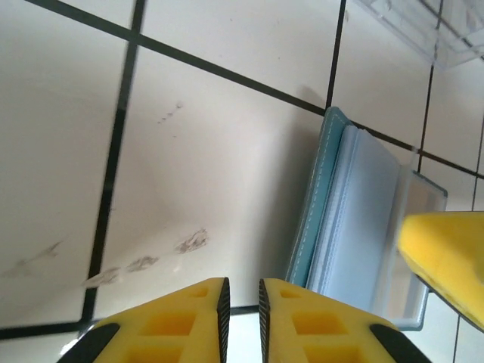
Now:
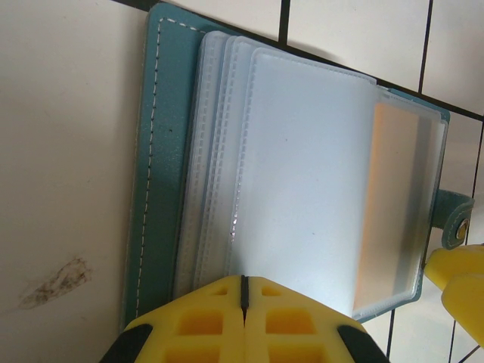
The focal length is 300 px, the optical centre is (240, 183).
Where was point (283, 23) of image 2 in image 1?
[329, 98]
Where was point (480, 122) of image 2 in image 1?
[473, 177]
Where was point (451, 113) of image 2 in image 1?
[447, 167]
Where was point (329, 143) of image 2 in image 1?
[356, 176]
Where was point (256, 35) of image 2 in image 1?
[312, 105]
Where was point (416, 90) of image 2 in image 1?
[418, 147]
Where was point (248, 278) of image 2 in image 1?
on the gripper
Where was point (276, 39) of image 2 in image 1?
[324, 108]
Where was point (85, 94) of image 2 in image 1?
[221, 134]
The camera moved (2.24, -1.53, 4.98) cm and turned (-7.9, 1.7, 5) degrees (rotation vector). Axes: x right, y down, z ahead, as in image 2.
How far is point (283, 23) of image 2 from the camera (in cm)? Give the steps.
In image 1: (329, 98)
Lens distortion: small
Corrected for the turn = (329, 98) rotated by (7.9, -1.7, -5) degrees = (314, 45)
Disparity in x = 314 - 283 = 31 px
Pixels from centre = 314 - 240 = 74 px
Depth = (focal length * move right - pixels from centre * move ahead) / disparity = (300 * 2.24 - 74 * 4.98) / 31 = (672 - 368.52) / 31 = 303.48 / 31 = 9.8 cm
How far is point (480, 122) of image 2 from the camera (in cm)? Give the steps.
In image 1: (473, 177)
Lens distortion: small
Corrected for the turn = (473, 177) rotated by (7.9, -1.7, -5) degrees = (460, 116)
Disparity in x = 460 - 480 = -20 px
Pixels from centre = 460 - 240 = 220 px
Depth = (focal length * move right - pixels from centre * move ahead) / disparity = (300 * 2.24 - 220 * 4.98) / (-20) = (672 - 1095.6) / (-20) = -423.6 / (-20) = 21.2 cm
